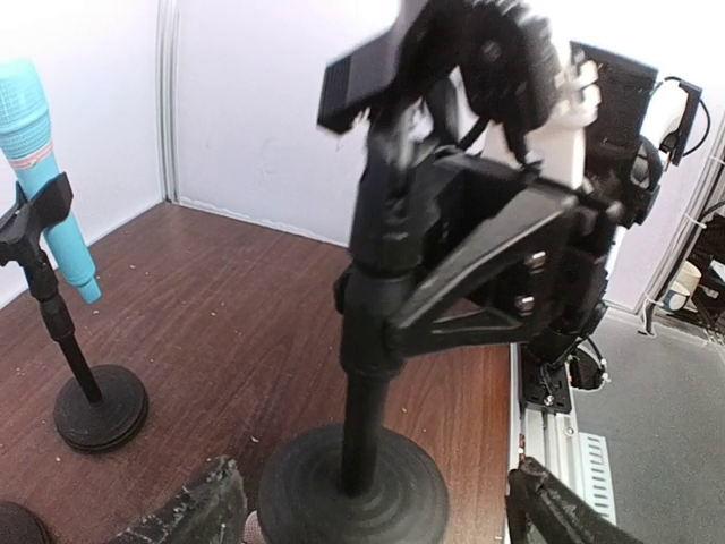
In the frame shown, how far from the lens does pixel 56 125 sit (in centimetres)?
42.8

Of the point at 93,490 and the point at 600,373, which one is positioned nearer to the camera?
the point at 93,490

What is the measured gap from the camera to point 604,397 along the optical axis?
1.416ft

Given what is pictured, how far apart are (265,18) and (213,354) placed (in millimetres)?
554

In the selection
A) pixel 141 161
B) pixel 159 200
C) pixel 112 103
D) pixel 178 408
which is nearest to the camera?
pixel 178 408

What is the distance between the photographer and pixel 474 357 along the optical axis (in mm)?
474

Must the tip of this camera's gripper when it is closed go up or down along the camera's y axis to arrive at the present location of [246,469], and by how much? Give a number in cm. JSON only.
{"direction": "down", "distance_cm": 11.6}

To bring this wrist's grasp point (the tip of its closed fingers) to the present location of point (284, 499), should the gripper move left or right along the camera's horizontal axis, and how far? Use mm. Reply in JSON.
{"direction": "left", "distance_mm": 45}

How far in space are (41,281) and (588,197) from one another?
350 millimetres

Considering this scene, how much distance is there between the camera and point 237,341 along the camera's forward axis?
1.427 feet

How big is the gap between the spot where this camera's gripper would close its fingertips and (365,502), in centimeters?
9.3

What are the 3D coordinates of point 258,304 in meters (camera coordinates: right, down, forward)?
(-0.152, 0.028, 0.496)

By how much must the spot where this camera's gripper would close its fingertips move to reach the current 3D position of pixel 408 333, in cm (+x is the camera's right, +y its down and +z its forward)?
(1.0, -3.7, 2.8)

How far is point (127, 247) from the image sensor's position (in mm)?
558

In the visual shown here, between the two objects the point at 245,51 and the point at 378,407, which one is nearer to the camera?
the point at 378,407

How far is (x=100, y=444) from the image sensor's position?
27.1 cm

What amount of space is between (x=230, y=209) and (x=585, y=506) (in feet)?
2.636

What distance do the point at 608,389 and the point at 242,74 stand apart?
31.03 inches

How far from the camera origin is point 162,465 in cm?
28.7

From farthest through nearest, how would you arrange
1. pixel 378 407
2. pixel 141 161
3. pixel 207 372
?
1. pixel 141 161
2. pixel 207 372
3. pixel 378 407

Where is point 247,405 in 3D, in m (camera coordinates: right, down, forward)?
(-0.128, 0.125, 0.364)

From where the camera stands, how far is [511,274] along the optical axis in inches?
5.75

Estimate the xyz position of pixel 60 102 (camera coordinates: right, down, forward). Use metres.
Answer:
(-0.497, -0.288, 0.420)

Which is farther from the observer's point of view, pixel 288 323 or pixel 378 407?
pixel 288 323

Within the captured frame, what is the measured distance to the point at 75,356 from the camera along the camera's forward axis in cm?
26.4

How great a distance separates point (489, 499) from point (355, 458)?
231mm

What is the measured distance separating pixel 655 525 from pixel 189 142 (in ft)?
3.210
